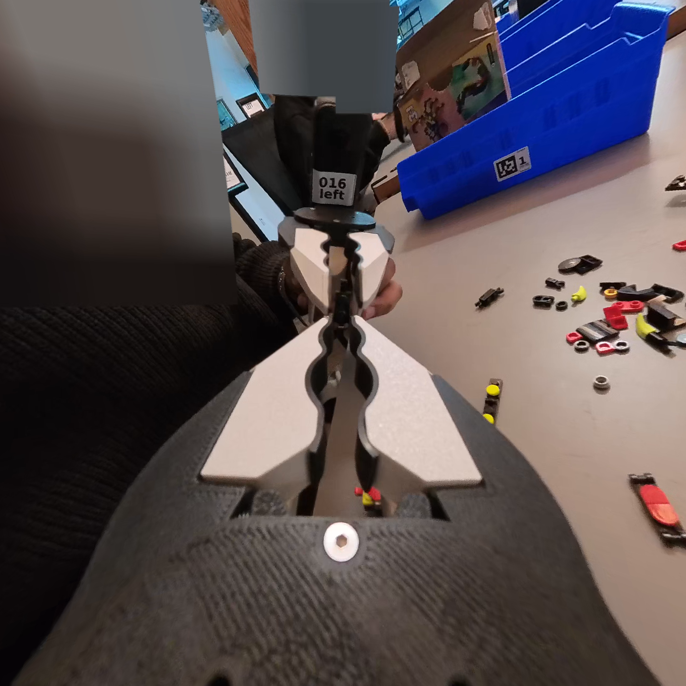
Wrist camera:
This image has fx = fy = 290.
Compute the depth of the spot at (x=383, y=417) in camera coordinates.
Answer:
7.9 cm
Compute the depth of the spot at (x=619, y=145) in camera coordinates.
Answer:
34.2 cm
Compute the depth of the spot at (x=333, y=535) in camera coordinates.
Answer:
5.2 cm
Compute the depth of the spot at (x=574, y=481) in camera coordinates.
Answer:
15.2 cm
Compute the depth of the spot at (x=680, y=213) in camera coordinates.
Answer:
23.2 cm
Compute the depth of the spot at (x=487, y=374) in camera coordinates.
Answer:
22.3 cm
